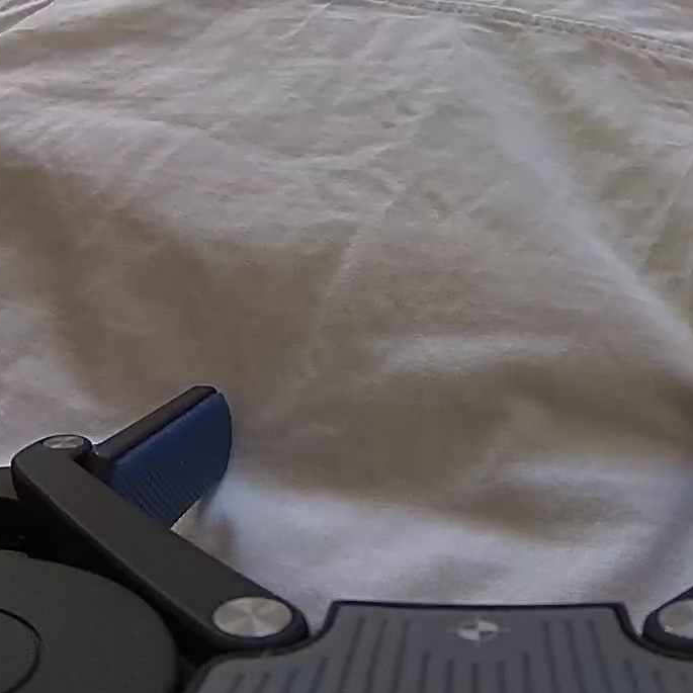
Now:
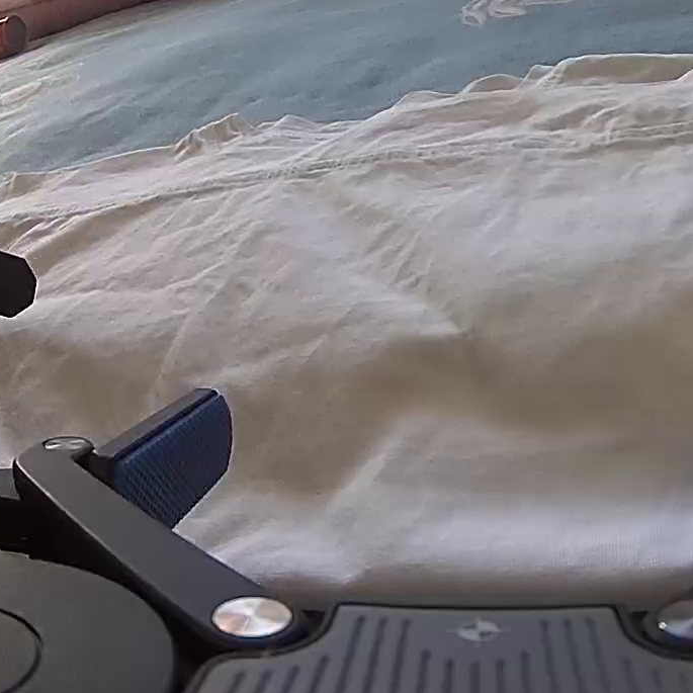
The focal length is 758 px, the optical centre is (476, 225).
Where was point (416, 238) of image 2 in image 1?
[669, 192]
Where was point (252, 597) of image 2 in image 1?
on the gripper
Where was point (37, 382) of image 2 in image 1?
[109, 273]
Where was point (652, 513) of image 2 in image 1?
out of view
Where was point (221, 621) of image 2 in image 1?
on the gripper
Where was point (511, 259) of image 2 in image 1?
out of view
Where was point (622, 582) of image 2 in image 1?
out of view
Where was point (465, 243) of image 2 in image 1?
out of view
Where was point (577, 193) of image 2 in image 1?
out of view
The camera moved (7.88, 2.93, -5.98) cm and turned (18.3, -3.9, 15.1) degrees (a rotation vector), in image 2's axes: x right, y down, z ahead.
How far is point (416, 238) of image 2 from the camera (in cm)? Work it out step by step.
Match in image 1: (669, 192)
Lens distortion: small
Corrected for the turn = (669, 192) rotated by (-18.3, 3.9, -15.1) degrees = (748, 379)
Parallax in x = 748 − 416 = 332 px
Pixels from centre = 748 − 476 = 272 px
Depth = (focal length × move right − pixels from centre × move ahead) ÷ parallax = (758 × 7.88 − 272 × (-5.98)) ÷ 332 = (5973.04 − (-1626.56)) ÷ 332 = 7599.6 ÷ 332 = 22.9 cm
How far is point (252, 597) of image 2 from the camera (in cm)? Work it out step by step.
Match in image 1: it moves with the camera, so can't triangulate
Estimated depth ≈ 5.9 cm
